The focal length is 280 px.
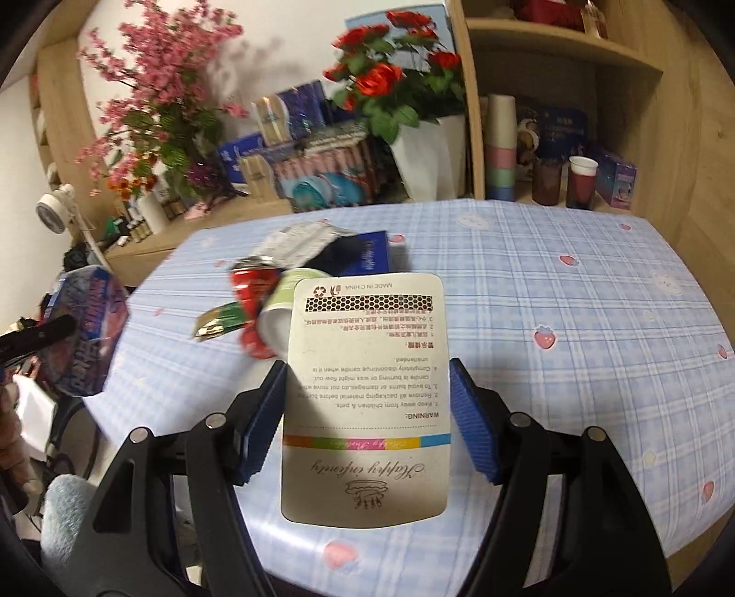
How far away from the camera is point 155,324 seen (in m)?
0.41

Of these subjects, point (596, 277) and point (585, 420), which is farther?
point (596, 277)

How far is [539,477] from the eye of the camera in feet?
0.16

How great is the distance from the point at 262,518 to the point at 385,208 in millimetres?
530

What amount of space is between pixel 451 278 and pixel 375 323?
255 millimetres

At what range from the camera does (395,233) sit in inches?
18.07

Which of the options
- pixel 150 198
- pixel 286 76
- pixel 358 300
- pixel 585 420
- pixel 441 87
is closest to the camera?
pixel 358 300

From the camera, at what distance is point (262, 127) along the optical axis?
2.278ft

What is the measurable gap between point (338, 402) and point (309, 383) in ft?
0.05

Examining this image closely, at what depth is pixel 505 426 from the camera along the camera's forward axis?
0.07 metres

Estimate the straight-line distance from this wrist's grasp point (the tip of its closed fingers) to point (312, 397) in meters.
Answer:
0.03

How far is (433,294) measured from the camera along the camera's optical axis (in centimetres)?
12.6

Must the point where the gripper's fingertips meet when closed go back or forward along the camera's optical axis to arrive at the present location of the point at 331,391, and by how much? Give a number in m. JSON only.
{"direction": "back", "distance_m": 0.024}

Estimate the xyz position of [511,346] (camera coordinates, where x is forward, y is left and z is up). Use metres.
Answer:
(0.254, -0.143, -0.052)

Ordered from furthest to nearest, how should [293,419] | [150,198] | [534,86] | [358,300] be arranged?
1. [150,198]
2. [534,86]
3. [358,300]
4. [293,419]

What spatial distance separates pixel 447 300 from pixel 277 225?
1.405 feet

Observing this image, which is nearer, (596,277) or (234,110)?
(596,277)

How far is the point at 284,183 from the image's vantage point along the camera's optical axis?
60.7 centimetres

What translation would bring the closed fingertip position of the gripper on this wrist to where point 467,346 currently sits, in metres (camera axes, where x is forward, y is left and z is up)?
(0.139, -0.098, -0.015)

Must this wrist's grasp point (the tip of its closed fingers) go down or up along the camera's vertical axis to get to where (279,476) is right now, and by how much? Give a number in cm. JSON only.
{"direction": "down", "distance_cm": 12.1}

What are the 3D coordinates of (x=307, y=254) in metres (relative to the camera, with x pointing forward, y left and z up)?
(0.308, 0.068, 0.044)

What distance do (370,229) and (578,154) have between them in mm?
642

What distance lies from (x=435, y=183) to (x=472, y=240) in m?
0.19

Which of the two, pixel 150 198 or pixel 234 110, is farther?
pixel 150 198

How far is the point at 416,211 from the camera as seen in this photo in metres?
0.51

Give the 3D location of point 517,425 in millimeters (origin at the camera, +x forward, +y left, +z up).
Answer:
(69, -44, -39)

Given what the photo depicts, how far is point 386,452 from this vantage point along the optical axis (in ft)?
0.31
